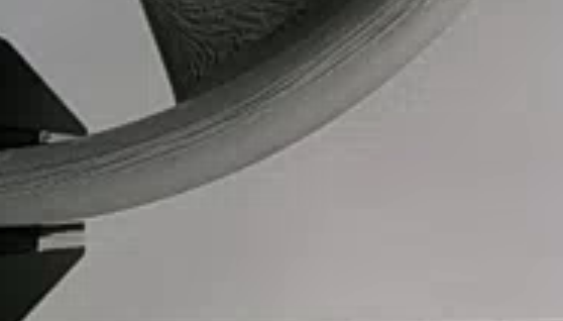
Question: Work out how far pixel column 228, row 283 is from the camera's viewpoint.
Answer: The depth is 17.5 inches.

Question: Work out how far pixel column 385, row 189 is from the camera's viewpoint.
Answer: The depth is 16.3 inches.

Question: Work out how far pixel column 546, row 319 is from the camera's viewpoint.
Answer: The depth is 14.8 inches.

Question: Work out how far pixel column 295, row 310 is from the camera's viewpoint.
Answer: The depth is 16.8 inches.

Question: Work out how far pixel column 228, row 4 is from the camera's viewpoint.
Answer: The depth is 5.6 inches.

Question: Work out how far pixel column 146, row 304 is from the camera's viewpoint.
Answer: The depth is 18.2 inches.

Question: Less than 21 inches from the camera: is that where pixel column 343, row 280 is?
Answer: Yes.

